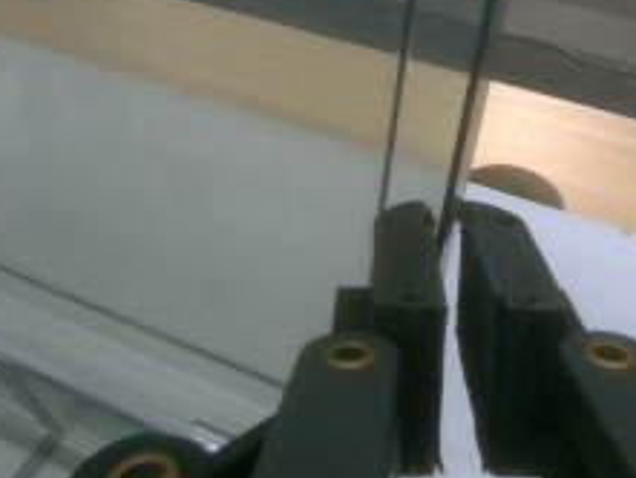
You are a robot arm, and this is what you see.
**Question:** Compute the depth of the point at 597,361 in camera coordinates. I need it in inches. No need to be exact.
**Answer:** about 3 inches

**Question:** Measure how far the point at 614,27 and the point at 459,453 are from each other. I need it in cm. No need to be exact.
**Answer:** about 148 centimeters

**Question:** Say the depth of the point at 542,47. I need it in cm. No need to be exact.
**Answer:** about 136 centimeters

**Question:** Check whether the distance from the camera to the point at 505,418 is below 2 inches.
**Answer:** no

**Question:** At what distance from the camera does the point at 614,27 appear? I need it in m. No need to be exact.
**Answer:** about 1.39 meters

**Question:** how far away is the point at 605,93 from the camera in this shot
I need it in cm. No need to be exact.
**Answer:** about 125 centimeters

